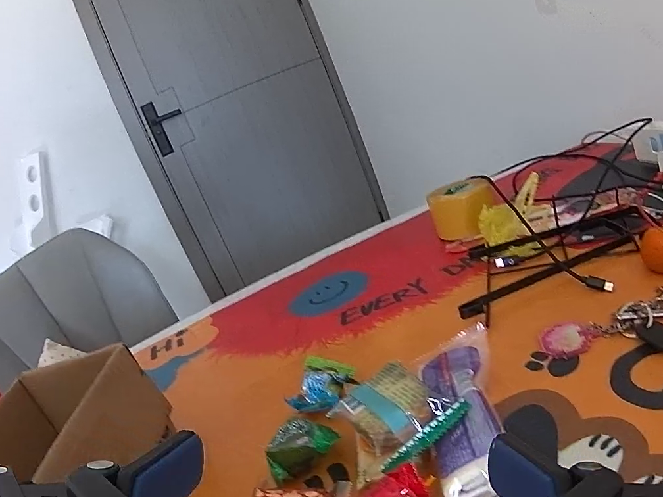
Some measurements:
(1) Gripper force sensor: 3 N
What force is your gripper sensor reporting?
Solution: My gripper force sensor reads 3 N.
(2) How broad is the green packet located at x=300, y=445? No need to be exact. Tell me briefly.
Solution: It's about 5 centimeters across.
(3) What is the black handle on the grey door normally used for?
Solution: Opening and closing the door
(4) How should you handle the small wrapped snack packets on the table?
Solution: Grip gently, without crushing them
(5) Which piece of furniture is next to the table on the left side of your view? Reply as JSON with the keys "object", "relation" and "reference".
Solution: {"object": "grey chair", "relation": "next to", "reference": "table"}
